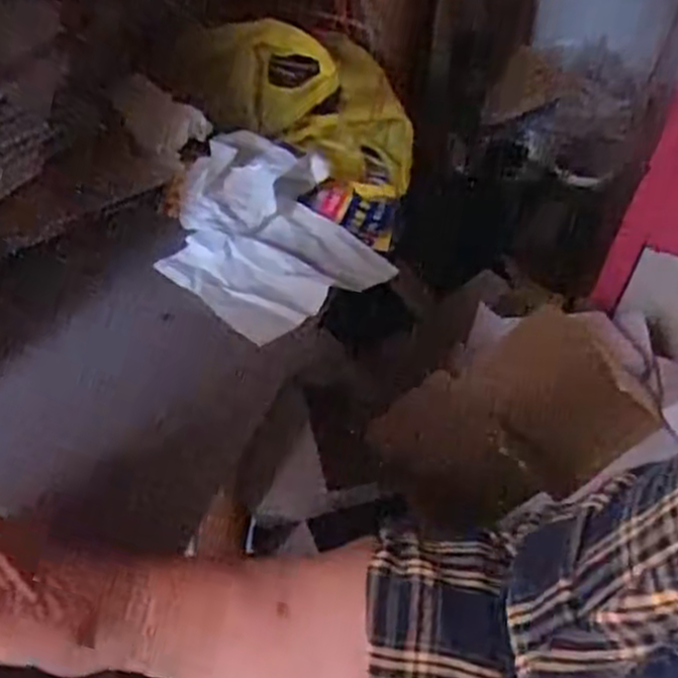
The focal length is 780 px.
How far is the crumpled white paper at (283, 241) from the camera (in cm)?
67.2
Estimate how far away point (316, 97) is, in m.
0.721
